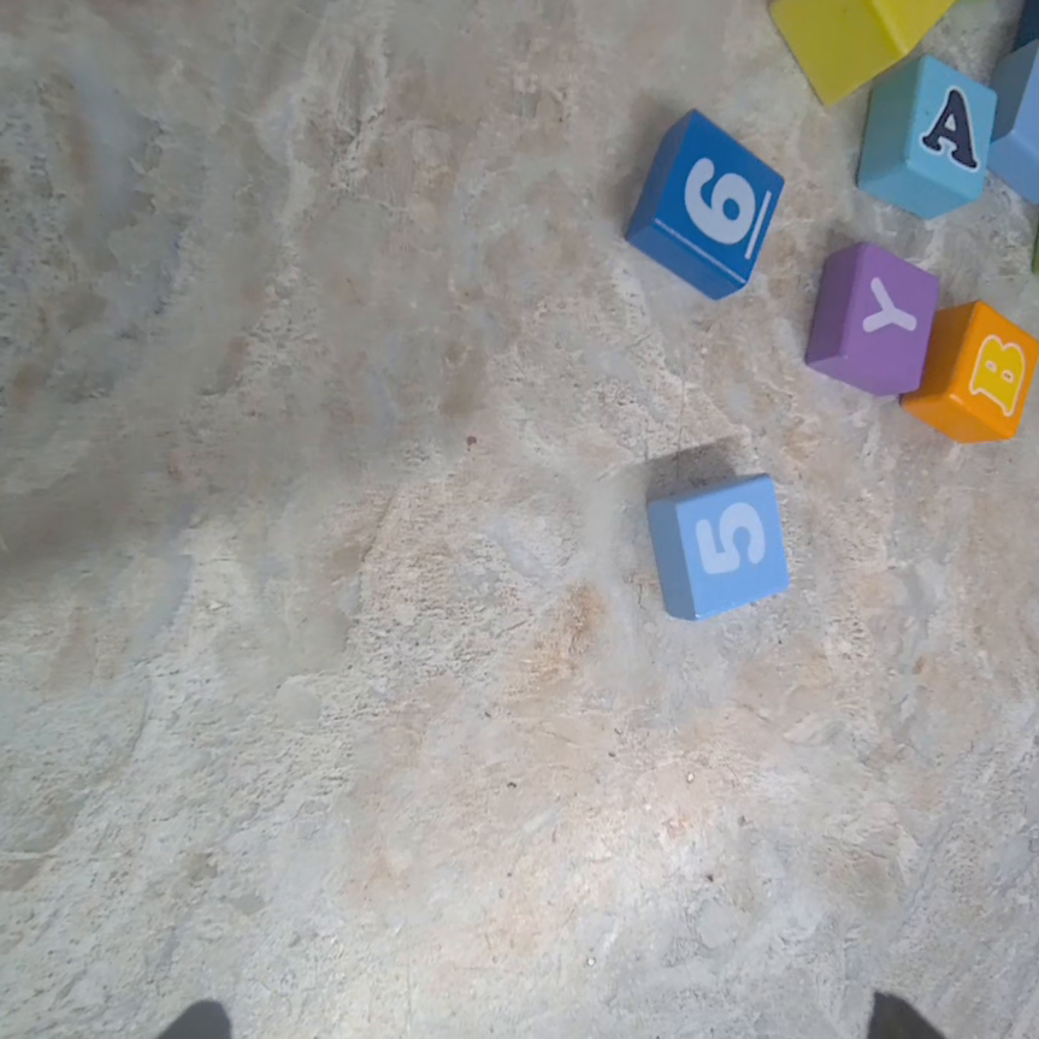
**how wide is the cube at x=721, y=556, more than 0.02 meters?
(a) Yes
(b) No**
(a) Yes

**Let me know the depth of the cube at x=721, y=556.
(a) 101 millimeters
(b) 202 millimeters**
(b) 202 millimeters

